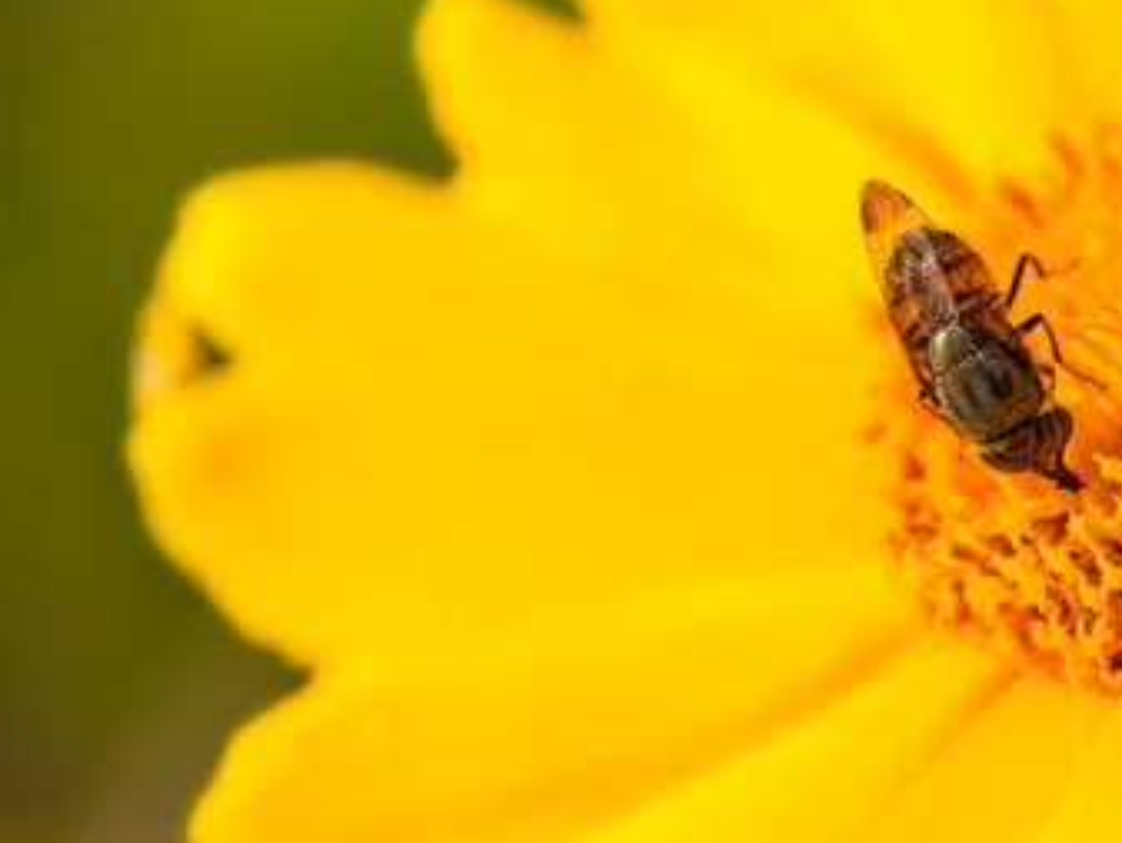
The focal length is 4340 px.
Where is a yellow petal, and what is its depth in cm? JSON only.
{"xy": [471, 421], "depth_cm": 10.6}
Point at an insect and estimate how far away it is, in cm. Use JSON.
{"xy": [967, 338], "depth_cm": 9.5}
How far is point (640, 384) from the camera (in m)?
0.106
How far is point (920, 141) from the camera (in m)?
0.106
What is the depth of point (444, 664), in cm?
10.1
